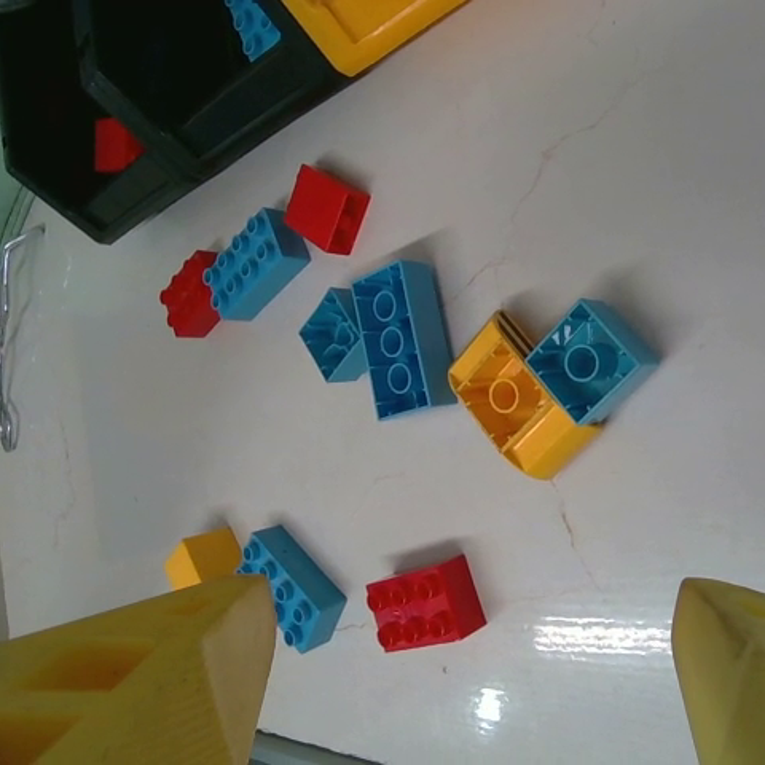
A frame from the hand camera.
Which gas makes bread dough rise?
Carbon dioxide
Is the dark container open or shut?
Open
Planning a pinch grasp on the red brick at (424,603): how wide is it? Roughly is fine. Spell it out.
thirty-one millimetres
What depth would a depth sensor at the camera report for the yellow brick at (509,407)? Roughly is fine. Spell it out.
two hundred thirty-five millimetres
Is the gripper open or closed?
The gripper is open, with its two yellow fingers wide apart.
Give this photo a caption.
Red, blue and yellow toy bricks lie scattered on a pale surface beside a dark container.
